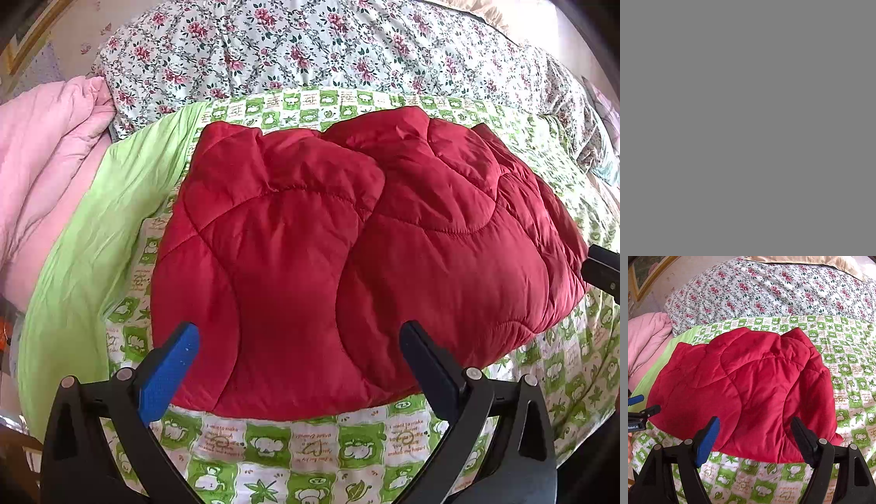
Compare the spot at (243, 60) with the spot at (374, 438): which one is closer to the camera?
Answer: The spot at (374, 438)
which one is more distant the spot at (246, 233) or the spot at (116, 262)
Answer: The spot at (116, 262)
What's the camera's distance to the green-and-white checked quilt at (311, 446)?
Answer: About 6.0 inches
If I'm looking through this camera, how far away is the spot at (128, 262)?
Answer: About 11.0 inches
